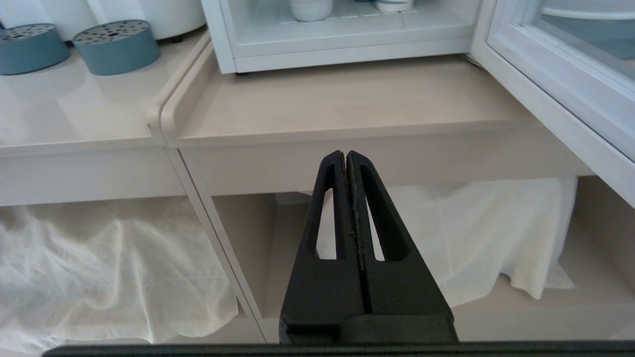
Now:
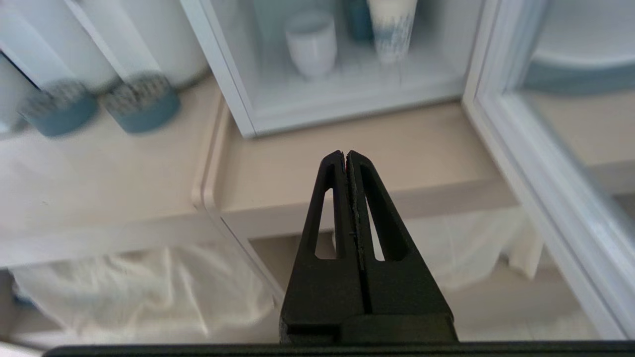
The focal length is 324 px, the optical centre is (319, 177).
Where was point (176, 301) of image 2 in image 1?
[122, 300]
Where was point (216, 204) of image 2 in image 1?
[175, 128]
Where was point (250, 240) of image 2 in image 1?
[214, 198]
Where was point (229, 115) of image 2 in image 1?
[212, 54]
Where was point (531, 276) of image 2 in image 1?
[536, 296]
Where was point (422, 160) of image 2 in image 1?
[425, 104]
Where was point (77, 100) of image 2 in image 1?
[42, 36]
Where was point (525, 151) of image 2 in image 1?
[552, 65]
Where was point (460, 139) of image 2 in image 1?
[467, 88]
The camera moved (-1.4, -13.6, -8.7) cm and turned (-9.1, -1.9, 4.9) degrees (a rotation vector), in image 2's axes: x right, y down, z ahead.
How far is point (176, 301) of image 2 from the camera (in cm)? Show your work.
Match in image 1: (122, 300)
Lens distortion: small
With the camera's turn undone = (122, 300) rotated by (9.1, 1.9, -4.9) degrees = (154, 257)
Disparity in y = 257 - 301 = -44 px
Pixels from centre = 257 - 177 = 80 px
Depth = (focal length * move down - pixels from centre * move ahead) / disparity = (324 * (-13.6) - 80 * (-8.7)) / (-44) = (-4406.4 - (-696)) / (-44) = -3710.4 / (-44) = 84.3 cm
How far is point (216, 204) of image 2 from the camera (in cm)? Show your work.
Match in image 1: (175, 128)
Lens distortion: small
With the camera's turn undone = (175, 128) rotated by (9.1, 1.9, -4.9) degrees = (177, 87)
Disparity in y = 87 - 204 = -117 px
Pixels from centre = 87 - 177 = -90 px
Depth = (focal length * move down - pixels from centre * move ahead) / disparity = (324 * (-13.6) - (-90) * (-8.7)) / (-117) = (-4406.4 - 783) / (-117) = -5189.4 / (-117) = 44.4 cm
